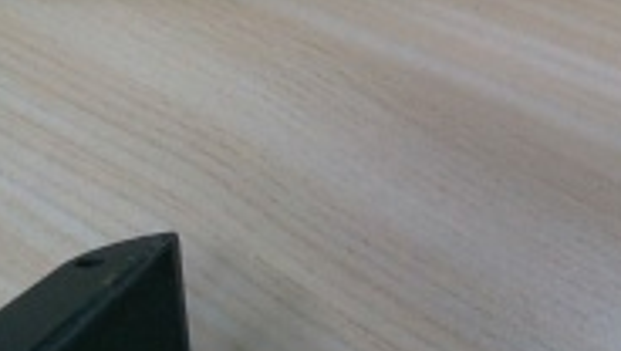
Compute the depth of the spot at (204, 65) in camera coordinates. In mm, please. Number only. 154
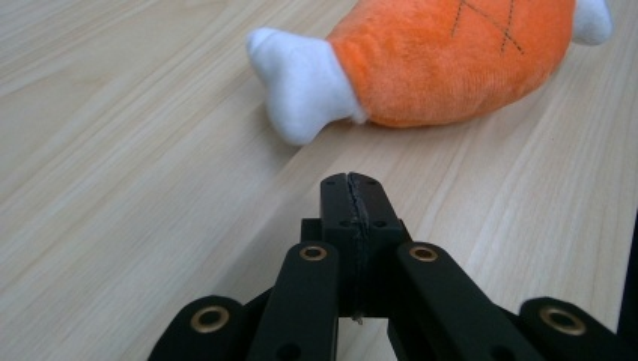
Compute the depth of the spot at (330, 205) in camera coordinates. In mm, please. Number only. 88
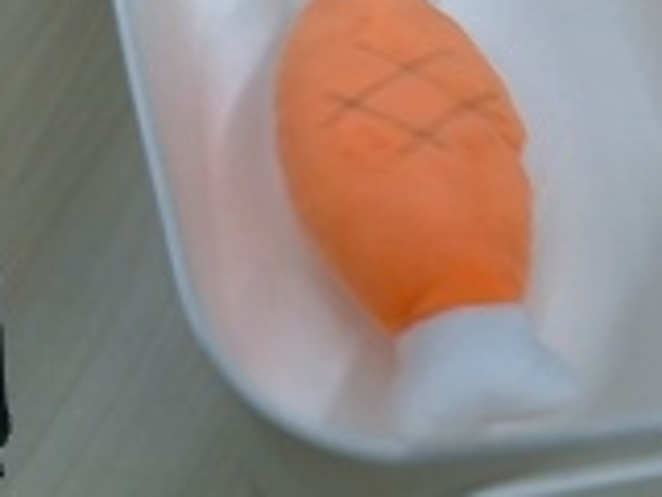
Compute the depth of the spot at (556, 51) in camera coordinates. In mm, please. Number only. 339
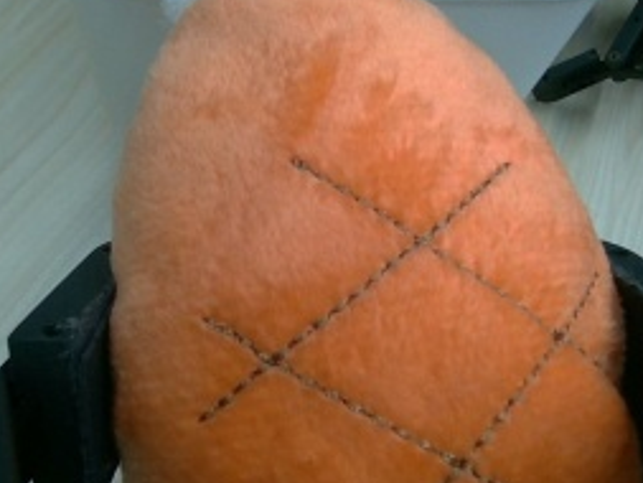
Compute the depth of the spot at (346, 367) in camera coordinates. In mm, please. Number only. 63
